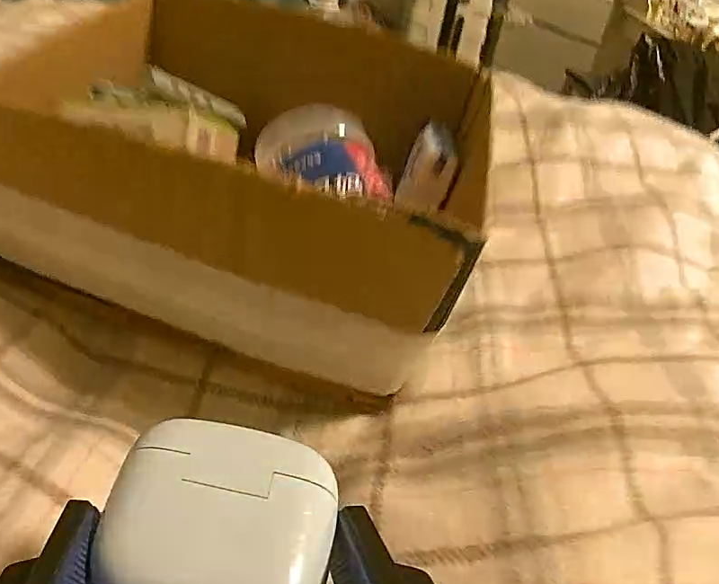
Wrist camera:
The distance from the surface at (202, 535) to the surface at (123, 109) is 23.2 cm.
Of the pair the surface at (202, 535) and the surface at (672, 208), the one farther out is the surface at (672, 208).
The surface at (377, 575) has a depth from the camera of 8.9 cm.
